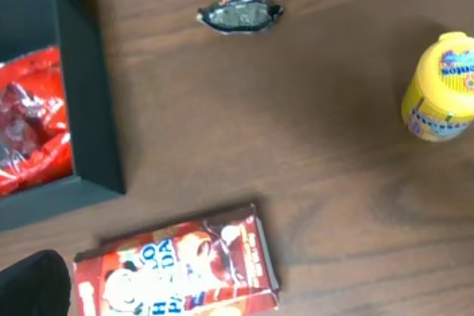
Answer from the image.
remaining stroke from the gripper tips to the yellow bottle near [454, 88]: 206mm
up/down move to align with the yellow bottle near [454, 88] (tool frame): down 28mm
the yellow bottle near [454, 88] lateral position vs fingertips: right 117mm
